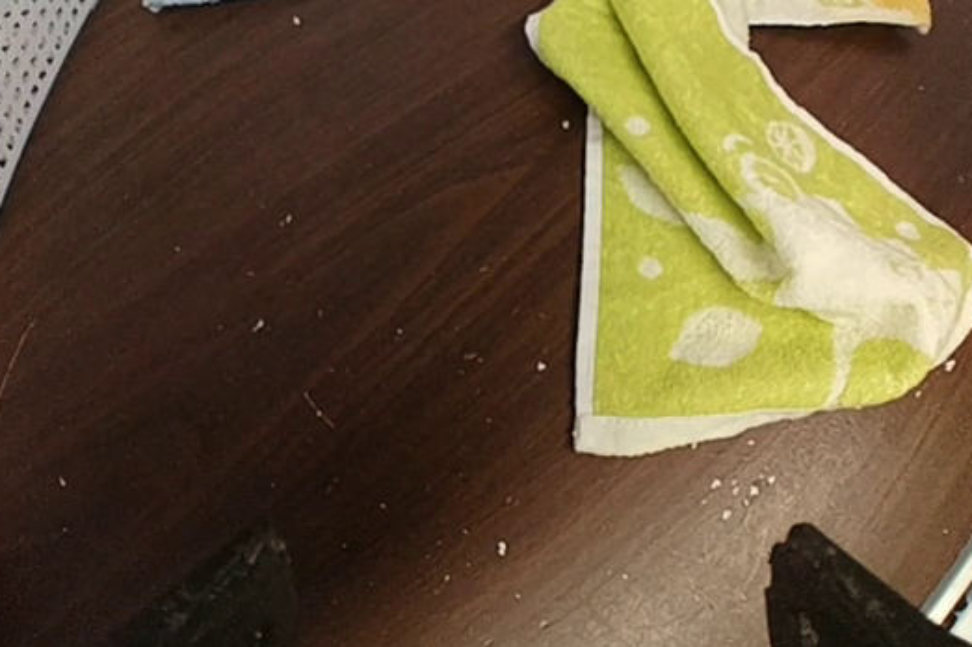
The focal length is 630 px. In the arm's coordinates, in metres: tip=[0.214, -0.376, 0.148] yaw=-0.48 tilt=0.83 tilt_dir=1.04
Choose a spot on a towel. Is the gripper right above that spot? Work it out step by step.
Towel: pixel (766, 283)
Spot straight below the gripper: (511, 528)
Gap right in the image ≈ 0.099 m
Gap up in the image ≈ 0.091 m
Image right, in the arm's axes = (cos(yaw), sin(yaw)) = (cos(-0.48), sin(-0.48)) = (0.887, -0.462)
Image up, in the arm's axes = (-sin(yaw), cos(yaw)) = (0.462, 0.887)
Move = gap right × image right + gap up × image up = 0.099 × (0.887, -0.462) + 0.091 × (0.462, 0.887) = (0.130, 0.035) m
Target = tip + move = (0.214, -0.376) + (0.130, 0.035) = (0.344, -0.341) m
Distance to move = √(0.130² + 0.035²) = 0.135 m
Lined up (within 0.02 m)? 0.135 ≥ 0.02, so no
